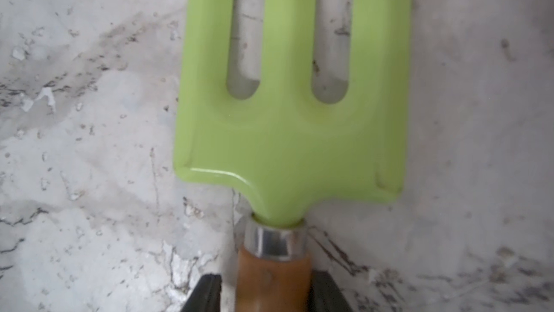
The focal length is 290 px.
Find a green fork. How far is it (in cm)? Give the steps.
Pixel: (293, 149)
Endpoints: (176, 124), (406, 133)
Apparent span = sqrt((406 - 176)^2 + (133 - 124)^2) = 230 px
Actual span ≈ 6.9 cm
Depth = focal length * actual span / apparent span = 290 * 6.9 / 230 = 8.7 cm
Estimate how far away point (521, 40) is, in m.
0.084
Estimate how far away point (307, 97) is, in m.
0.087
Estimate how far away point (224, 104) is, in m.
0.089
